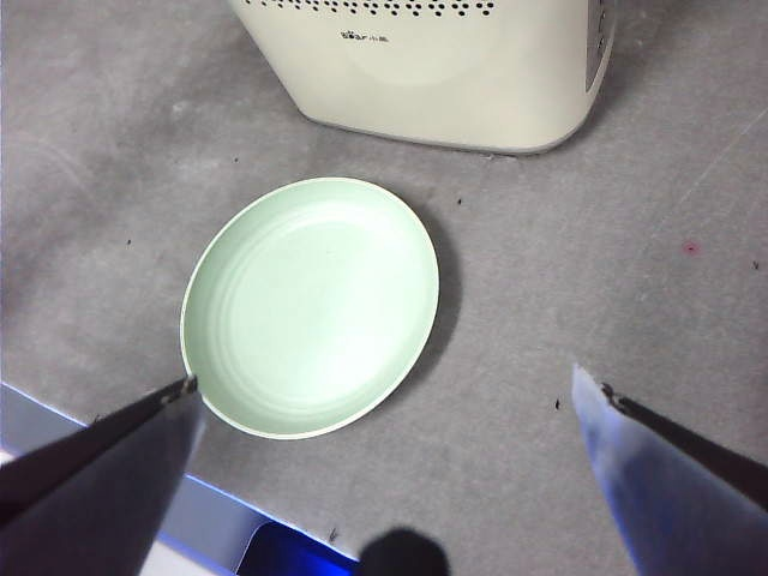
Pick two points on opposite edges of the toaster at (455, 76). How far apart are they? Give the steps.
Real size ≈ 23.5 cm
Edges: (279, 76), (603, 76)
Size in pixels = 603 − 279 = 324 px
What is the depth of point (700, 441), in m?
0.100
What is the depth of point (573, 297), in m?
0.358
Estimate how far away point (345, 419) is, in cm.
34.0
